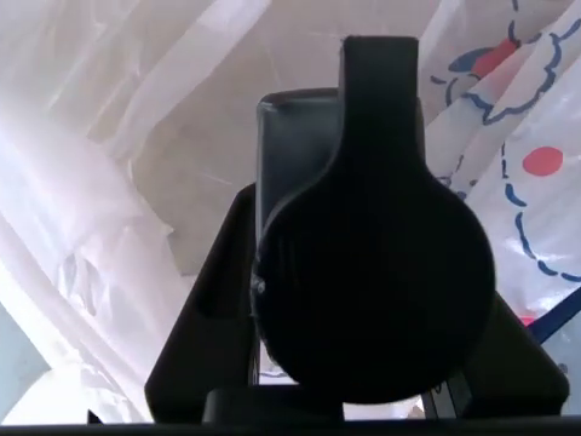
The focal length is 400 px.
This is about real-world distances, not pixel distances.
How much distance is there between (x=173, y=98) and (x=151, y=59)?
0.02 meters

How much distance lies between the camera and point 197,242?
0.22m

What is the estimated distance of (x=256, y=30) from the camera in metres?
0.21

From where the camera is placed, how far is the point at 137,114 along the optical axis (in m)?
0.21

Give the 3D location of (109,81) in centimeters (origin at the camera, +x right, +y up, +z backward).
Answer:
(-9.2, 6.9, -20.1)

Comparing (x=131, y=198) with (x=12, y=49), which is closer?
(x=12, y=49)

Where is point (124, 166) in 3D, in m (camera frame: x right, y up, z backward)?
(-0.091, 0.028, -0.217)

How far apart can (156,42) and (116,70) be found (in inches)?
0.98

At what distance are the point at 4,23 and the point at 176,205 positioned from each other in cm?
10.9

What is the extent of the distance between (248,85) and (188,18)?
0.145 feet

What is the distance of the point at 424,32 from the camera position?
0.20m

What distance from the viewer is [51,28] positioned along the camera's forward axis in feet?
0.58

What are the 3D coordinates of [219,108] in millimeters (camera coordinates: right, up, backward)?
(-39, 60, -219)

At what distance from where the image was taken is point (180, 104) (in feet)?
0.71

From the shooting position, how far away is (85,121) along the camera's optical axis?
0.20 meters

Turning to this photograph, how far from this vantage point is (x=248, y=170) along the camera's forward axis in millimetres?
218

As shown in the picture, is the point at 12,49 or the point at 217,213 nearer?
the point at 12,49

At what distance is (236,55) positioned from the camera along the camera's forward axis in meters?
0.21

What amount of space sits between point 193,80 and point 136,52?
0.03 metres

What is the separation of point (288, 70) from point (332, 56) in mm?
24
